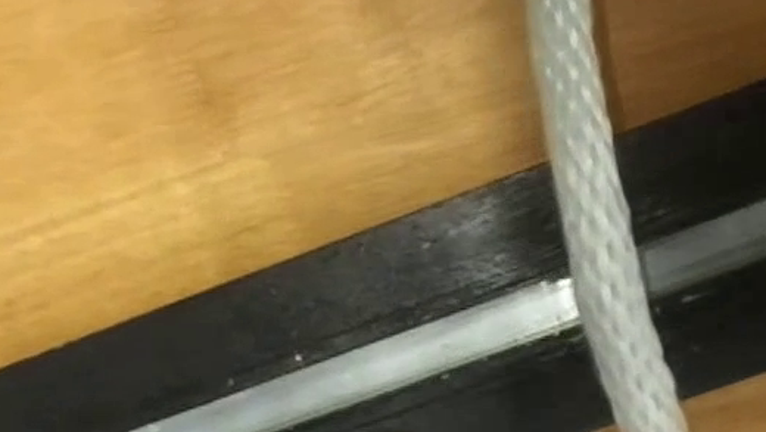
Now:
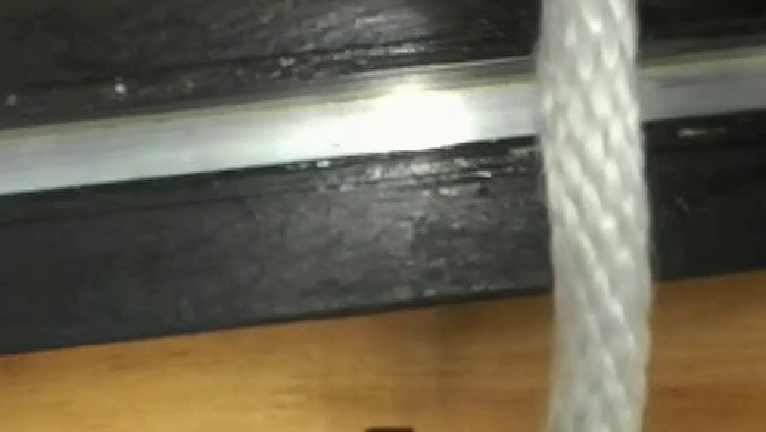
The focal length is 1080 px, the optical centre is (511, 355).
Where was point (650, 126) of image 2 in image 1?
[657, 300]
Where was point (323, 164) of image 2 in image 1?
[447, 375]
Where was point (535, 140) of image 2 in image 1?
[582, 326]
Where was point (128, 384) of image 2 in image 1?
out of view
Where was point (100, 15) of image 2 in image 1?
[271, 312]
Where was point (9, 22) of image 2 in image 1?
[213, 331]
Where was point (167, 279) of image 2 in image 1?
out of view
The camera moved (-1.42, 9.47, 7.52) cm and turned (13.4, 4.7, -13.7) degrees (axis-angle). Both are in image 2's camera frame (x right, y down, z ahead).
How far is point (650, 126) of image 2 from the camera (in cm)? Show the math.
Match in image 1: (657, 300)
Lens distortion: small
Without the rotation = (657, 300) rotated by (-13.4, -4.7, 13.7) degrees = (548, 578)
Disparity in y = 578 − 126 = 452 px
Pixels from centre = 578 − 355 = 223 px
Depth = (focal length × move down − pixels from centre × move ahead) ÷ disparity = (1080 × 9.47 − 223 × 7.52) ÷ 452 = (10227.6 − 1676.96) ÷ 452 = 8550.64 ÷ 452 = 18.9 cm
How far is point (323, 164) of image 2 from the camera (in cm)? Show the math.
Match in image 1: (447, 375)
Lens distortion: small
Without the rotation = (447, 375) rotated by (-13.4, -4.7, 13.7) degrees = (321, 605)
Disparity in y = 605 − 164 = 441 px
Pixels from centre = 605 − 355 = 250 px
Depth = (focal length × move down − pixels from centre × move ahead) ÷ disparity = (1080 × 9.47 − 250 × 7.52) ÷ 441 = (10227.6 − 1880) ÷ 441 = 8347.6 ÷ 441 = 18.9 cm
